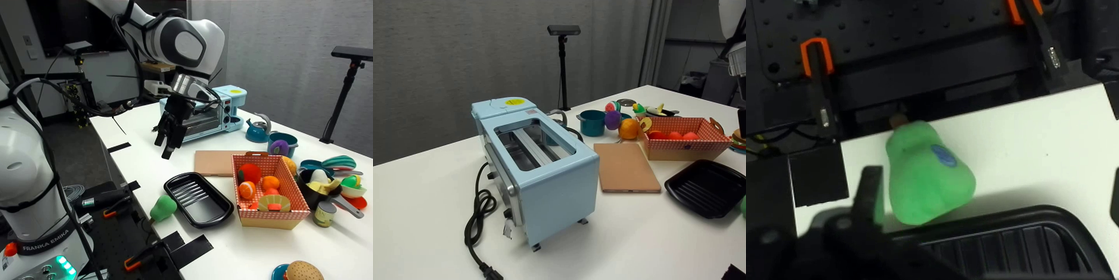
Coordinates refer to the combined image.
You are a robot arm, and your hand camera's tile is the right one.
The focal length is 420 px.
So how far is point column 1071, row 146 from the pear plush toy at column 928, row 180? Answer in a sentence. It's about 14.3 cm.
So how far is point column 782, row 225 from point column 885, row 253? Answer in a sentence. It's about 30.9 cm.
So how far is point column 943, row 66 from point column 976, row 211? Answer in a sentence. It's about 14.6 cm.
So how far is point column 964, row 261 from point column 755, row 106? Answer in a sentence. It's about 25.4 cm.
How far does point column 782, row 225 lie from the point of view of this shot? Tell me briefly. Maybe 37.5 cm.
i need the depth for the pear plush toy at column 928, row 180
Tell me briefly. 30.4 cm, roughly.
